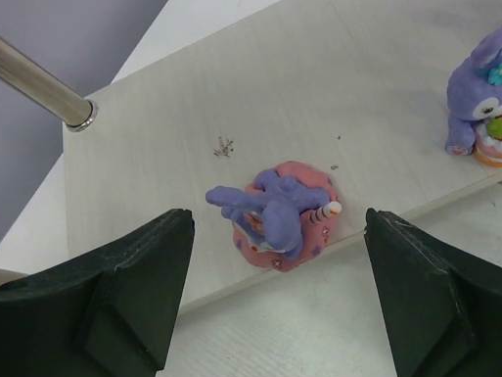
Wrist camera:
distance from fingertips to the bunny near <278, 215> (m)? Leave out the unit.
0.007
